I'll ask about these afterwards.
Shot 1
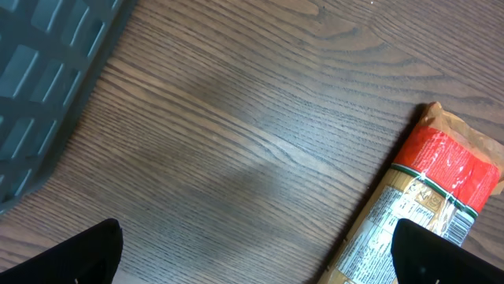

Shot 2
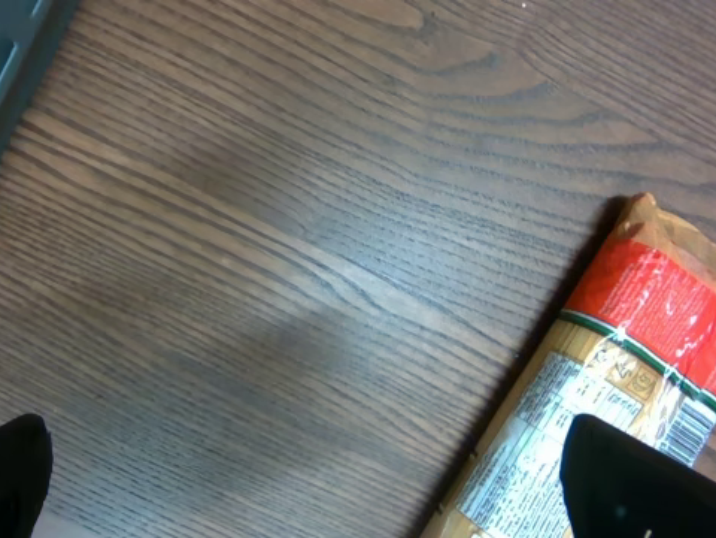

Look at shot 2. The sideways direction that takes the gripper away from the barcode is left.
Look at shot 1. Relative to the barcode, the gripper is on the left.
